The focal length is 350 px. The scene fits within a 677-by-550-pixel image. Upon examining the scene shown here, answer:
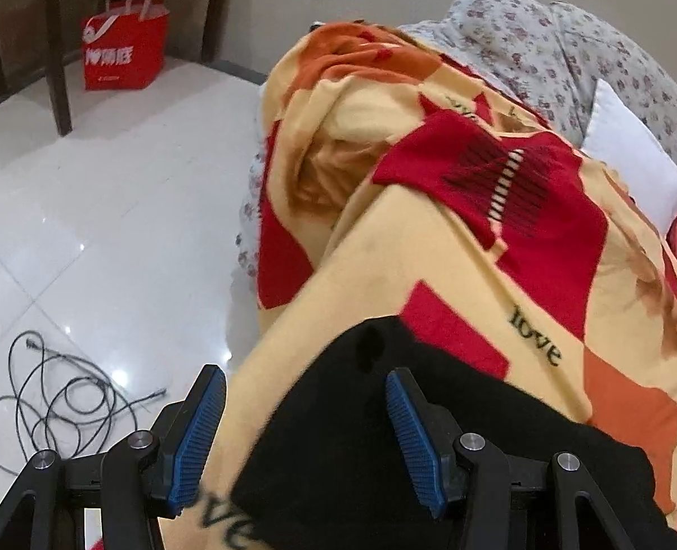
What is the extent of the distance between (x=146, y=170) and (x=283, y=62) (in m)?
0.70

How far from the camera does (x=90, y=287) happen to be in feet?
2.06

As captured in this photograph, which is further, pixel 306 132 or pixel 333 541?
pixel 306 132

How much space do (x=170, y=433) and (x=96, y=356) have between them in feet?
2.17

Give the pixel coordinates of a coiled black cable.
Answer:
[57,402]

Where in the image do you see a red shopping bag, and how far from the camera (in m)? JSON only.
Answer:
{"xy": [125, 53], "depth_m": 0.924}

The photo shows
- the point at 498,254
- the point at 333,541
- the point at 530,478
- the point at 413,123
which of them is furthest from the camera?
the point at 413,123

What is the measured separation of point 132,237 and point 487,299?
2.581 feet

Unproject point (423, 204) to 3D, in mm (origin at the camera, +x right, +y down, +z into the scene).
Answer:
(69, -57, 270)

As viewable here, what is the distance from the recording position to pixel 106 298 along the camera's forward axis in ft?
2.06

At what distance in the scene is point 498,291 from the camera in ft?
0.80

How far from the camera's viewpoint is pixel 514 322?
234mm

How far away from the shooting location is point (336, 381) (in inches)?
5.30

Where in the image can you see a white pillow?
(631, 160)

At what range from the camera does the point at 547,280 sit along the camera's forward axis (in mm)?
271

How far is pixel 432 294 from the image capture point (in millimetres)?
222

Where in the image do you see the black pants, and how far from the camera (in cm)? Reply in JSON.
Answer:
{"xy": [348, 458], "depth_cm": 11.7}

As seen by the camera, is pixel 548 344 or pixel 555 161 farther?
pixel 555 161

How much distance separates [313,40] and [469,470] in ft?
1.47

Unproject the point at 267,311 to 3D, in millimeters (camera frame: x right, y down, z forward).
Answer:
(-119, 60, 569)

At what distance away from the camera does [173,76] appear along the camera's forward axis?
1.18 metres
